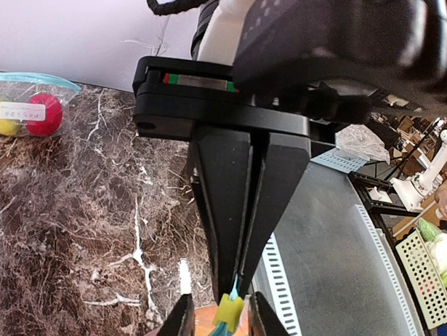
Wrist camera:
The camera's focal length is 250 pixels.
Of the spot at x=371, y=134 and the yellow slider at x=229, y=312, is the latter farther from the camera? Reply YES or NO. NO
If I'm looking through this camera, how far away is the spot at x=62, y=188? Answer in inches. Maybe 12.8 inches.
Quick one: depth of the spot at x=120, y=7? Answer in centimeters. About 47.6 centimeters from the camera.
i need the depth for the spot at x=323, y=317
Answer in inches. Roughly 13.6 inches.
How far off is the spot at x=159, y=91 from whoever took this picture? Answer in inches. Around 3.4 inches.
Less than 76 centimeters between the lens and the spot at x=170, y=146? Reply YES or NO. YES
